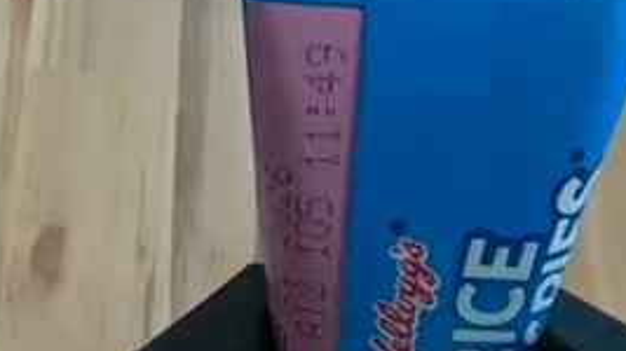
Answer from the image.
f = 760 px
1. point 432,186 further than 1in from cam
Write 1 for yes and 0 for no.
1
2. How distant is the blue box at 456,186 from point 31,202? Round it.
The distance of point 31,202 from the blue box at 456,186 is about 15in.
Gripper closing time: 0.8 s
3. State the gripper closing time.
0.8 s
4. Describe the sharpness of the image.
Somewhat soft and blurry
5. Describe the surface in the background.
Light wood with visible grain
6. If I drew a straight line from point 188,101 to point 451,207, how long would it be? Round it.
The estimated distance from point 451,207 to point 188,101 is 15in.
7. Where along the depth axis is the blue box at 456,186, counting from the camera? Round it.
The depth at the blue box at 456,186 is 3in.
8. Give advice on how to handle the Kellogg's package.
Grip it gently so that the packaging and its contents aren't crushed.
